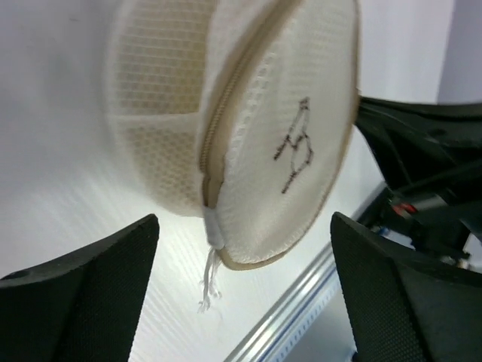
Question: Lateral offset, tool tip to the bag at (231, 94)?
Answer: left: 0.4 centimeters

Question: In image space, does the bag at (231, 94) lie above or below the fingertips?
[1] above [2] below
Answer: 1

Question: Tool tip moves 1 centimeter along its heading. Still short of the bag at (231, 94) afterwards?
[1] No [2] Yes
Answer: 2

